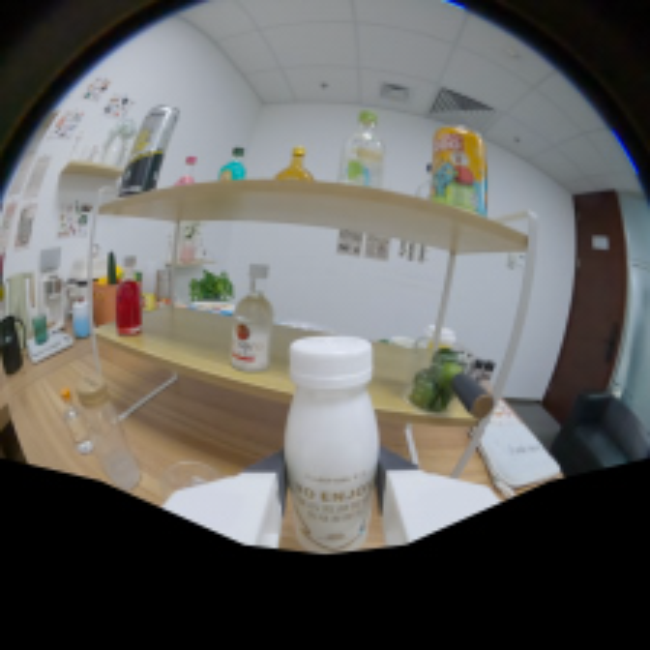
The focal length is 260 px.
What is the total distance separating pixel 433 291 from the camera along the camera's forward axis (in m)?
1.932

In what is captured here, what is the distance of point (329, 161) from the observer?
1.783 m

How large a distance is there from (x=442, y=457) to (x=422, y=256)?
180.9cm

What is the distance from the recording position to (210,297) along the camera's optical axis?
1.395 meters

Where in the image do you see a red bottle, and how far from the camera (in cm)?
(129,309), 23.9 cm

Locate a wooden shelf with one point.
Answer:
(311, 204)

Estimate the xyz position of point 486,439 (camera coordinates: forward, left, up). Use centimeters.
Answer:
(36.6, -29.9, -21.0)

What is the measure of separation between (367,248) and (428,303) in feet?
2.196

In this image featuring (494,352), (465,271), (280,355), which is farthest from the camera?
(494,352)

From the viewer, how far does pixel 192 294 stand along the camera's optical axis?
136.5 cm

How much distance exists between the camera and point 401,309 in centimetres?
200.1

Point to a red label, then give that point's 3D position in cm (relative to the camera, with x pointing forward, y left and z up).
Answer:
(251, 332), at (21.6, 6.5, -0.5)

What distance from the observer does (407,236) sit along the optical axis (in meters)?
0.301

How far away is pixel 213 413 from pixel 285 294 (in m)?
1.755

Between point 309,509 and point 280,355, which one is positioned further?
point 280,355

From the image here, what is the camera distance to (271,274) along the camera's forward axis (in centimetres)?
206.1

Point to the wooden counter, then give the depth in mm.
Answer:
(219, 422), 372 mm

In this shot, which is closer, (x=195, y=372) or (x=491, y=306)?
(x=195, y=372)

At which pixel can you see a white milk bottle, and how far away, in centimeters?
(332, 436), 9.0 centimeters

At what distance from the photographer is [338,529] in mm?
97

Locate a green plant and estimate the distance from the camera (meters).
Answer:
(213, 285), 1.387 meters

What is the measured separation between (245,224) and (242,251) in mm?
232

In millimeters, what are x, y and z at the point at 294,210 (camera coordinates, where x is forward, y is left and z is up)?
(242, 32, 121)
